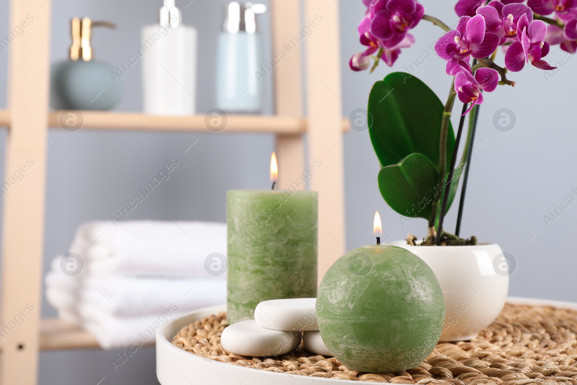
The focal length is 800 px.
Question: Say the depth of the gold pump nozzle. [centimeters] Answer in JSON.
Answer: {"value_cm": 114.9}

Question: I want to know how far the white ceramic pot located at [467, 285] is from the green pillar candle located at [269, 248]. [centimeters] Answer in JSON.
Answer: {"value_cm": 17.7}

Question: distance from camera to the white spa stone located at [258, 340] (centimeters)? Answer in JSON.
Answer: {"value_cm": 66.2}

Question: What distance separates the spot at [277, 249] from the camera (centimeters)? Answer in JSON.
Answer: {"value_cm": 71.8}

Question: Estimate the distance between the camera and the green pillar candle located at [269, 248]. [centimeters] Answer in JSON.
Answer: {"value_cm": 71.8}

Question: Which one is more distant from the lens: the spot at [331, 280] or the spot at [201, 142]? Answer in JSON.
Answer: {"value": "spot at [201, 142]"}

